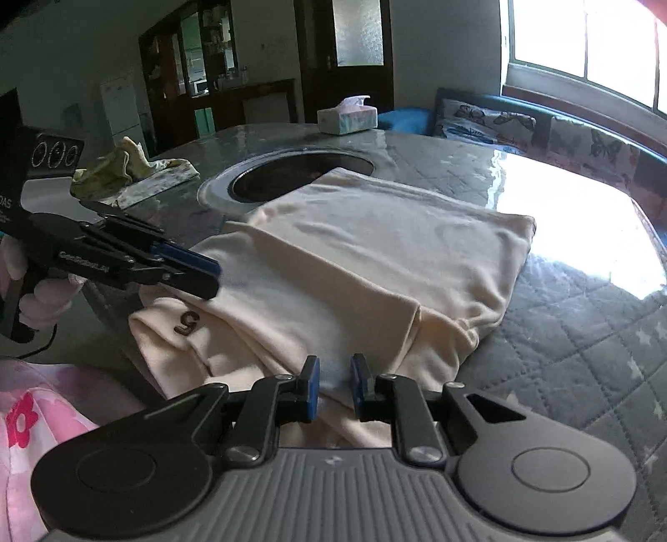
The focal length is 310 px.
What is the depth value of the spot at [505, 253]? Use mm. Approximately 253 millimeters.
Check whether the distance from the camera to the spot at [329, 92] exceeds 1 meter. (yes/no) Yes
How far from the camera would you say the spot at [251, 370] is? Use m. It's 0.172 meters away.
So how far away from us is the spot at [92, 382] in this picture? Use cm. The spot at [92, 382] sits about 18.8 centimeters away.
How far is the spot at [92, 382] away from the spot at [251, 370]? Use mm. The distance is about 154 millimeters.
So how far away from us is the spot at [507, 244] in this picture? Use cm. That's 26.2 centimeters.
